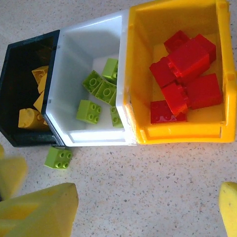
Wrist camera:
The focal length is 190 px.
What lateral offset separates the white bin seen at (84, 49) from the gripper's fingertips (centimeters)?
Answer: Left 10.7 centimeters
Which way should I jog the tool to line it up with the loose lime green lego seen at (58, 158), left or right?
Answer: Left
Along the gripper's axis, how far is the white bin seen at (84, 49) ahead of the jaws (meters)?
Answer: Approximately 0.288 meters
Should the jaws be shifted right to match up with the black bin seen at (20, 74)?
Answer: No
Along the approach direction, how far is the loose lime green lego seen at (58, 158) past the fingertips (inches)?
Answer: Approximately 7.1 inches
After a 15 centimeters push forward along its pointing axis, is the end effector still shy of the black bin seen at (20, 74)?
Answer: Yes
